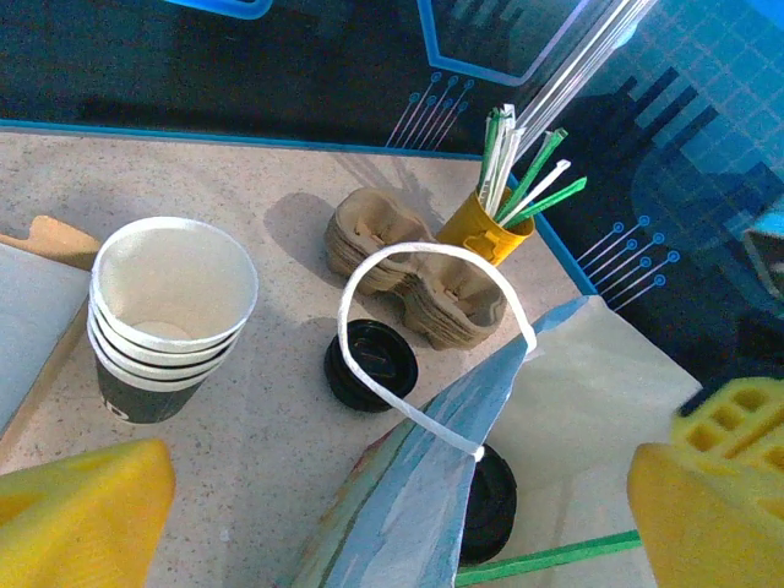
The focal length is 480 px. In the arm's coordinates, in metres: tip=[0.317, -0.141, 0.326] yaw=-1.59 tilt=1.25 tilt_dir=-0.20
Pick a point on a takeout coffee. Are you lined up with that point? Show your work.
Takeout coffee: at (496, 500)
Spot straight below the gripper: below the image
Error right in the image: about 0.178 m
Error up in the image: about 0.077 m
Image right, in the arm's axes = (cos(yaw), sin(yaw)) = (cos(-1.59), sin(-1.59)) = (-0.019, -1.000)
Image up, in the arm's axes = (-sin(yaw), cos(yaw)) = (1.000, -0.019)
Move = error right * image right + error up * image up = 0.178 * (-0.019, -1.000) + 0.077 * (1.000, -0.019) = (0.074, -0.179) m
Goal = tip + move = (0.317, -0.141) + (0.074, -0.179) = (0.391, -0.320) m
Distance to move = sqrt(0.074^2 + (-0.179)^2) = 0.194 m
Lined up (within 0.02 m)? 0.194 >= 0.02, so no
